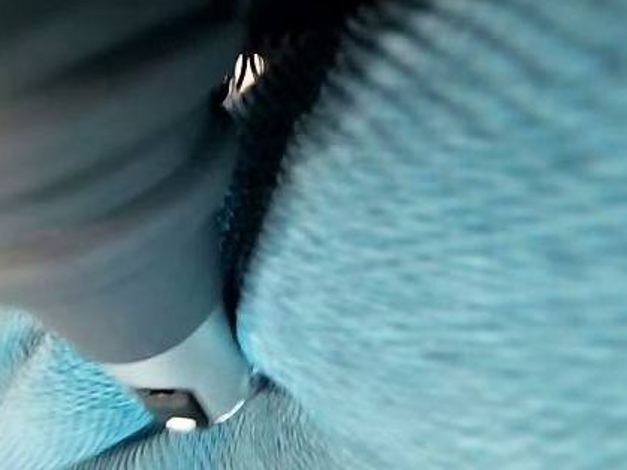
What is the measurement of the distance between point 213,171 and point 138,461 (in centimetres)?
7.1

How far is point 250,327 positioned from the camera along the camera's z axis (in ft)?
0.254

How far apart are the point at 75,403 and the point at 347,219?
0.079m

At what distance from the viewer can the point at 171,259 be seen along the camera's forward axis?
6.2 cm

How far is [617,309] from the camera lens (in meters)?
0.034

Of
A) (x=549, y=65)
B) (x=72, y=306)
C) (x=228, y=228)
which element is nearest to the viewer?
(x=549, y=65)

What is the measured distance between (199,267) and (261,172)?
0.064 feet

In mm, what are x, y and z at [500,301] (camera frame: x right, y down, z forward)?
(17, 6, 45)

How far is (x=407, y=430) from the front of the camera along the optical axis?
0.177ft

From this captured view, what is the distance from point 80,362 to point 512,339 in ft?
0.281

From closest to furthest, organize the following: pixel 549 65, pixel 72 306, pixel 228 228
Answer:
pixel 549 65 < pixel 72 306 < pixel 228 228

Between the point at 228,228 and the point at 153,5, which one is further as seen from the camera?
the point at 228,228

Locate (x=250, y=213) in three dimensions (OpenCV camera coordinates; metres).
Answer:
(-0.011, -0.004, 0.077)

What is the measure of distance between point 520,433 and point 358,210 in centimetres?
2.8

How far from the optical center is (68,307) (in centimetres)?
6.0

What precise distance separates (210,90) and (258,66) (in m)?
0.032

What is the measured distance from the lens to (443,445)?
0.164ft

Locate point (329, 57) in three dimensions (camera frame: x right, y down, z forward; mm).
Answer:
(2, -26, 67)

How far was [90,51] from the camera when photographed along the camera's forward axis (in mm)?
41

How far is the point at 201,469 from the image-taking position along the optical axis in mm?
85

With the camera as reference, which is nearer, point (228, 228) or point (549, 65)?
point (549, 65)

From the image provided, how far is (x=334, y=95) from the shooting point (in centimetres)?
6.4

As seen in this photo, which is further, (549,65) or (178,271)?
(178,271)
